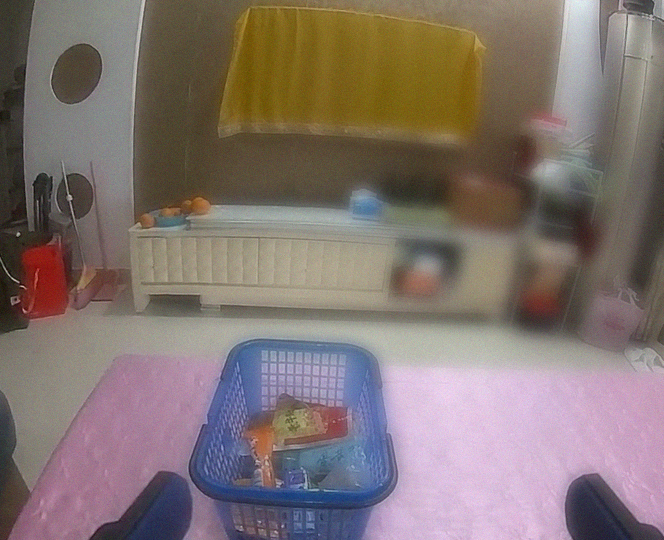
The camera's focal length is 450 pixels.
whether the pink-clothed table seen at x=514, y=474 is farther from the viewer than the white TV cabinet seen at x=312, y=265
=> no
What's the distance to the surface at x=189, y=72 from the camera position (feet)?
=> 6.2 feet
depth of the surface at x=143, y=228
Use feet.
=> 5.8 feet
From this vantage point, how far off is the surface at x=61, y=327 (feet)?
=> 5.6 feet
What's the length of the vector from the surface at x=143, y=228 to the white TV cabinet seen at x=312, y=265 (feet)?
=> 2.4 feet
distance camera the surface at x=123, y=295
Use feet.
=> 6.7 feet
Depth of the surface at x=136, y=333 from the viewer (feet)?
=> 5.6 feet
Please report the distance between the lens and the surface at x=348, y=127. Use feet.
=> 6.4 feet
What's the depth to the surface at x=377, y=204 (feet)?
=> 6.1 feet
